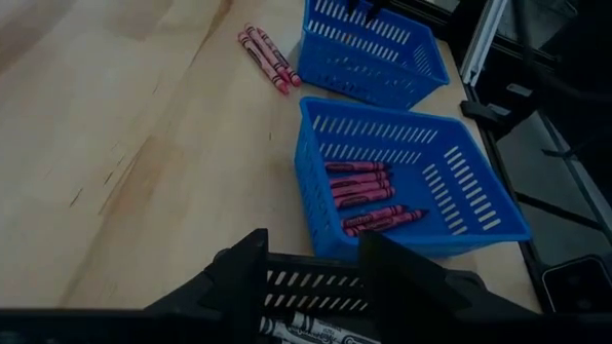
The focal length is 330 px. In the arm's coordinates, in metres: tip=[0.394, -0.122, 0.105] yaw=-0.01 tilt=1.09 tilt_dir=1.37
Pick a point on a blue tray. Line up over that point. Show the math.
Blue tray: at (407, 185)
Where the gripper would land: (241, 337)
Error right in the image ~ 0.137 m
Error up in the image ~ 0.139 m
Image right, in the arm's axes = (cos(yaw), sin(yaw)) = (cos(-0.01), sin(-0.01)) = (1.000, -0.010)
Image up, in the arm's axes = (-sin(yaw), cos(yaw)) = (0.010, 1.000)
Move = error right * image right + error up * image up = 0.137 * (1.000, -0.010) + 0.139 * (0.010, 1.000) = (0.138, 0.138) m
Target = tip + move = (0.394, -0.122) + (0.138, 0.138) = (0.532, 0.016) m
Distance to move = sqrt(0.138**2 + 0.138**2) = 0.195 m
Lined up already (within 0.02 m)? 0.195 >= 0.02, so no
